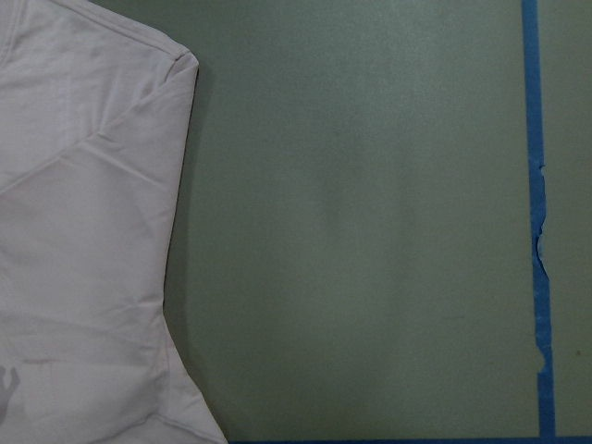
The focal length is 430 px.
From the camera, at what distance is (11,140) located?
292 mm

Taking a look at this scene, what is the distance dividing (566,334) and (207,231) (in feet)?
0.783

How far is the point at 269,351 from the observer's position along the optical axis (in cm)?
27.8

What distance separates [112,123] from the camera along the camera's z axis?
0.289m

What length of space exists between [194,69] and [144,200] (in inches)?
3.70

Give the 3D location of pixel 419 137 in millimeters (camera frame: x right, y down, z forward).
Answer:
(80, -54, 280)

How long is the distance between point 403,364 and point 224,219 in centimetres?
15.0

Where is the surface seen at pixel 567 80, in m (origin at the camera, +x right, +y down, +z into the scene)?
(0.175, -0.091, 0.276)

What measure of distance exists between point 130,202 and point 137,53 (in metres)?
0.102

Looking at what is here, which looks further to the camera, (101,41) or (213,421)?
(101,41)

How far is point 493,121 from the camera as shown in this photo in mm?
277

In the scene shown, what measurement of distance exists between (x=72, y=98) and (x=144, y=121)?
0.175ft

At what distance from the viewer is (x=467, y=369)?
0.272m

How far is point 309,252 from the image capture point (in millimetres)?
280

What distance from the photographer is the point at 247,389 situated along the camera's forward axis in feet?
0.912

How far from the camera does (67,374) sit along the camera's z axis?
0.280 m

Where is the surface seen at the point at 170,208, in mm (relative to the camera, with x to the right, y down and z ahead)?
(-84, -8, 285)

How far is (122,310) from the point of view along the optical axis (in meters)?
0.282

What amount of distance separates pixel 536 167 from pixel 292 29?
18.3cm
